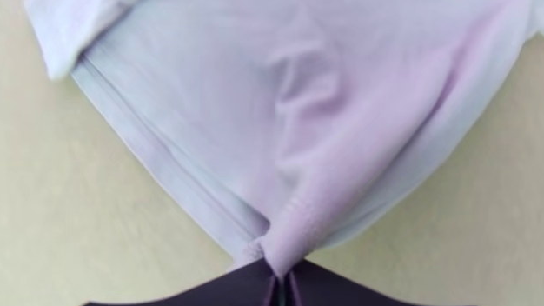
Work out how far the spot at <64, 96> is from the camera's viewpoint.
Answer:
18.1cm.
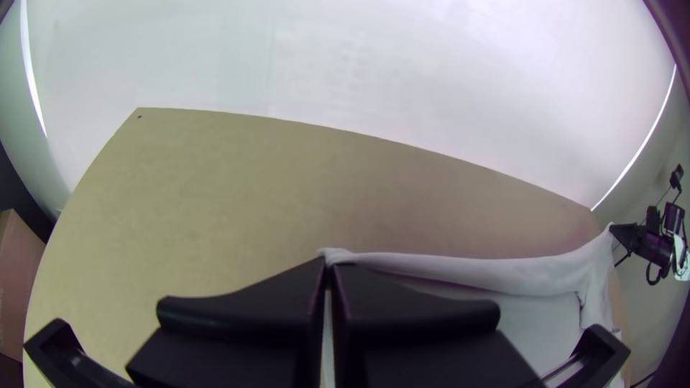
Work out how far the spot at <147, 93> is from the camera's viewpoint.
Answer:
27.9cm.
